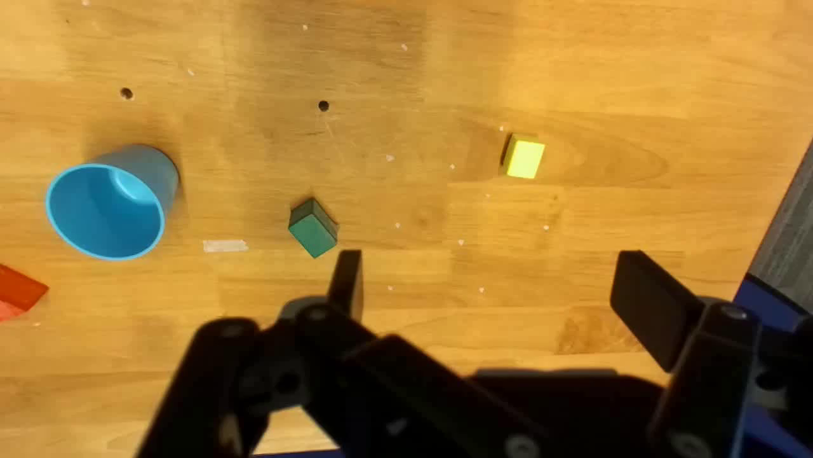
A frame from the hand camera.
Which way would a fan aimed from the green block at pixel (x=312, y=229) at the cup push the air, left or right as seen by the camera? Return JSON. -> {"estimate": "left"}
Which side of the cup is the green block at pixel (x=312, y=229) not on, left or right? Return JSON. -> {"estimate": "left"}
